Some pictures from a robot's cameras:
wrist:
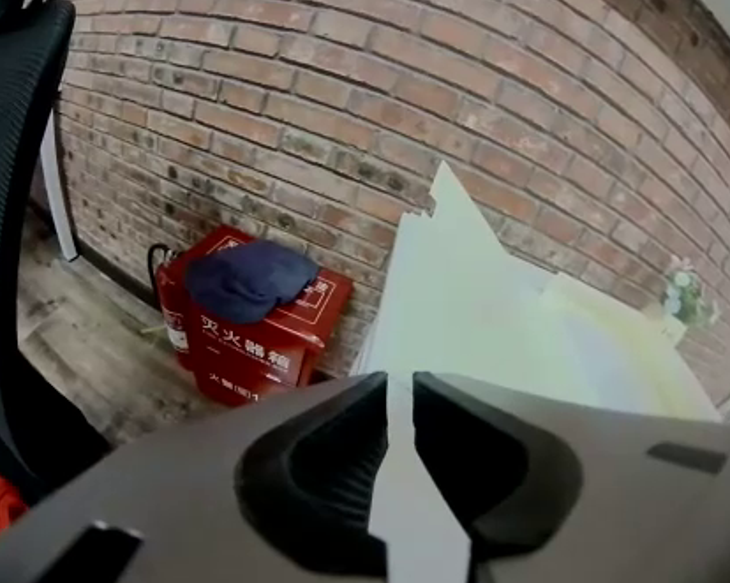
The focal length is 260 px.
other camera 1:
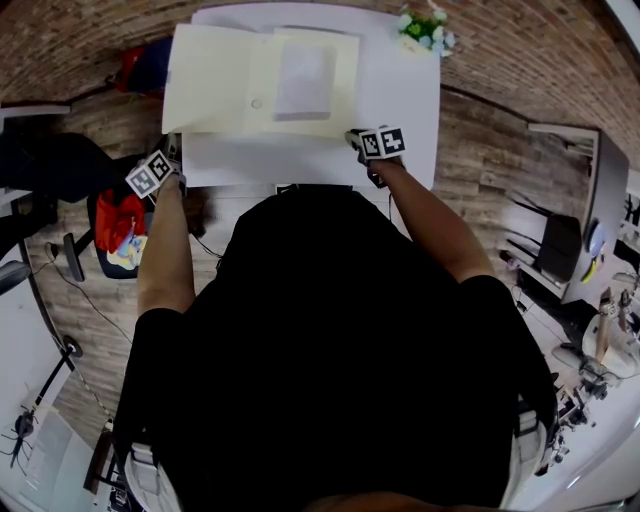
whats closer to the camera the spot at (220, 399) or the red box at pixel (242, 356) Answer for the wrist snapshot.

The red box at pixel (242, 356), by the look of it.

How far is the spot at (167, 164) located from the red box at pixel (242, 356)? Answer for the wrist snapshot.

Just about 52.4 centimeters.

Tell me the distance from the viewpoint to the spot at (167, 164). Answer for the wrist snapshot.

That's 56.5 centimeters.

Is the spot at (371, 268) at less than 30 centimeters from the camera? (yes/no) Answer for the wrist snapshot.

No

